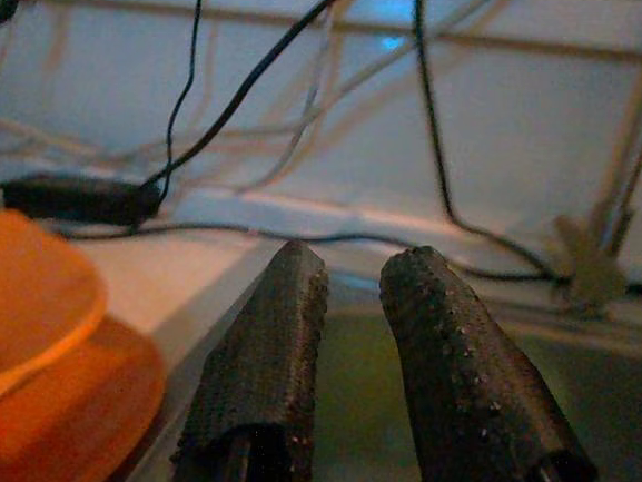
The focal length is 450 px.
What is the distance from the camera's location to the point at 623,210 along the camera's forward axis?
0.316m

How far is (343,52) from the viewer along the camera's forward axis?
1.143ft

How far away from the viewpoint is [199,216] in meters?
0.429

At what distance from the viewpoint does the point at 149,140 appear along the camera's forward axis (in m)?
0.416

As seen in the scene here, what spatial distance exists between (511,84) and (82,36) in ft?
1.231

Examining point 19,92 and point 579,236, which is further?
point 19,92

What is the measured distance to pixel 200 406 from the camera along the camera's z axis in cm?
6.3

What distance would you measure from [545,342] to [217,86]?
33.1 cm

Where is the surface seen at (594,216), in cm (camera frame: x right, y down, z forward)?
(20.8, -1.8, 33.1)

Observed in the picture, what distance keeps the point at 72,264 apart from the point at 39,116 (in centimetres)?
31.5

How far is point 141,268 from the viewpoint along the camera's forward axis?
341 mm

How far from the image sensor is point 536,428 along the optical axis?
0.057m

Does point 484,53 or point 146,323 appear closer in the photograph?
point 146,323

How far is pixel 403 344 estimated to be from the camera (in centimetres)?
8.6

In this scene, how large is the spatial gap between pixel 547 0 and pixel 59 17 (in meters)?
0.412

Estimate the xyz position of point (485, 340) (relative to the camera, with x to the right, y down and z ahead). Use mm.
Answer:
(25, 15, 69)

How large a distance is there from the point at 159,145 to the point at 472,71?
0.927 ft

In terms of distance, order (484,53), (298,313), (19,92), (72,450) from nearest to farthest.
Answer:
(298,313) < (72,450) < (484,53) < (19,92)

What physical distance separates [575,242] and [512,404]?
0.939 ft

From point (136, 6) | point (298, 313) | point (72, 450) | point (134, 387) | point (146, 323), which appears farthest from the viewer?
point (136, 6)

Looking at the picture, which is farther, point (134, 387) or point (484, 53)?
point (484, 53)

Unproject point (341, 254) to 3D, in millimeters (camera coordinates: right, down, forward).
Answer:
(17, 12, 393)

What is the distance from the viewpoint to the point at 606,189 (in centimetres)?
34.7
